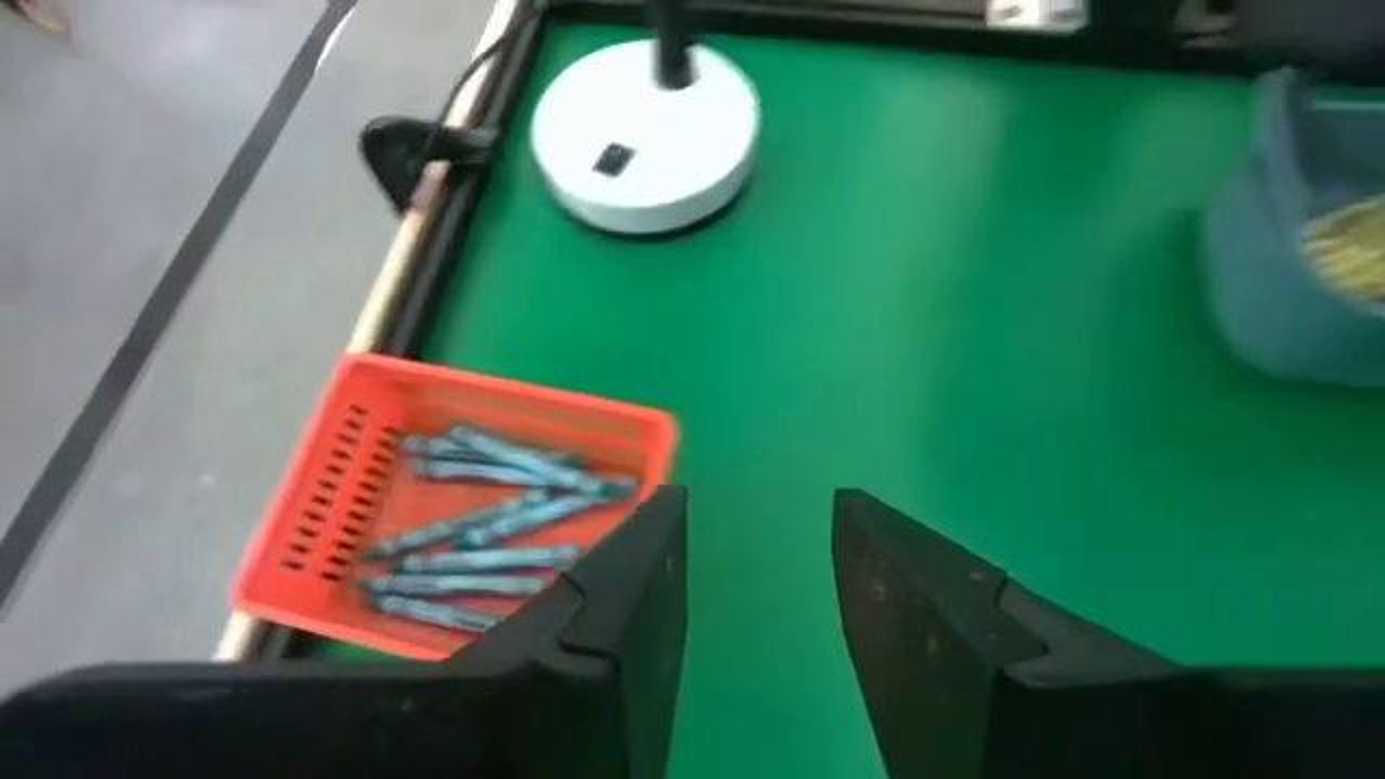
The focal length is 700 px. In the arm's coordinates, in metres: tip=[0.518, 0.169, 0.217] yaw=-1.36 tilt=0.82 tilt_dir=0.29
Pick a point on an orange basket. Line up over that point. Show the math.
Orange basket: pixel (353, 498)
Going straight down, the gripper lands at: (769, 666)
Error right in the picture ~ -0.186 m
Error up in the picture ~ 0.069 m
Picture right, in the arm's axes = (cos(yaw), sin(yaw)) = (cos(-1.36), sin(-1.36)) = (0.209, -0.978)
Picture up, in the arm's axes = (-sin(yaw), cos(yaw)) = (0.978, 0.209)
Move = error right * picture right + error up * picture up = -0.186 * (0.209, -0.978) + 0.069 * (0.978, 0.209) = (0.029, 0.196) m
Goal = tip + move = (0.518, 0.169) + (0.029, 0.196) = (0.547, 0.365) m
Length of the move = sqrt(0.029**2 + 0.196**2) = 0.198 m
Lined up to begin with (within 0.02 m)? 0.198 >= 0.02, so no
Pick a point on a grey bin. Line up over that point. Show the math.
Grey bin: pixel (1301, 332)
Going straight down, the gripper lands at: (769, 666)
Error right in the picture ~ 0.233 m
Error up in the picture ~ 0.126 m
Picture right, in the arm's axes = (cos(yaw), sin(yaw)) = (cos(-1.36), sin(-1.36)) = (0.209, -0.978)
Picture up, in the arm's axes = (-sin(yaw), cos(yaw)) = (0.978, 0.209)
Move = error right * picture right + error up * picture up = 0.233 * (0.209, -0.978) + 0.126 * (0.978, 0.209) = (0.172, -0.202) m
Goal = tip + move = (0.518, 0.169) + (0.172, -0.202) = (0.690, -0.033) m
Length of the move = sqrt(0.172**2 + (-0.202)**2) = 0.265 m
Lined up to begin with (within 0.02 m)? 0.265 >= 0.02, so no
